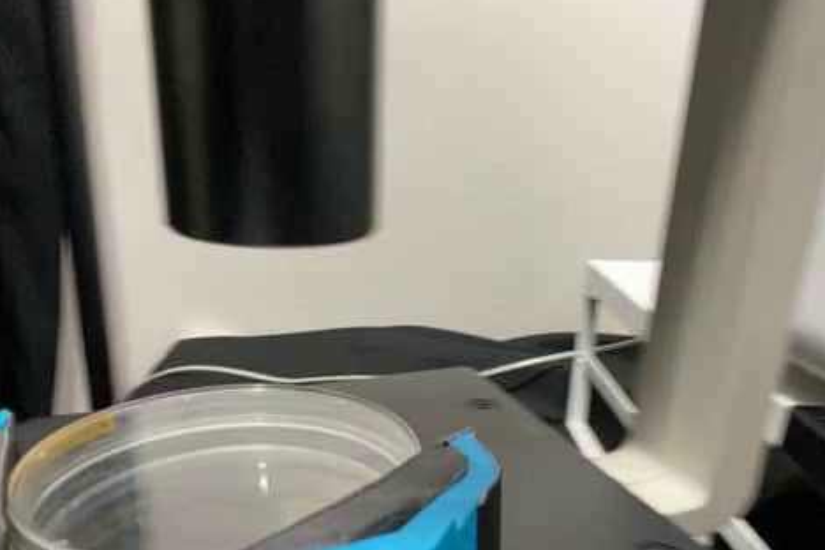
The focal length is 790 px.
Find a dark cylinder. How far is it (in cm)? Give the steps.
Location: (261, 41)
Edge pixels: (159, 104), (372, 104)
Size in pixels = 372 - 159 = 213 px
Actual size ≈ 3.9 cm
Depth = focal length × actual size / size in pixels = 790 × 3.9 / 213 = 14.5 cm
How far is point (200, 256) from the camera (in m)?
0.833
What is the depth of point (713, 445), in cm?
23.8
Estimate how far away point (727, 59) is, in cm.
21.0
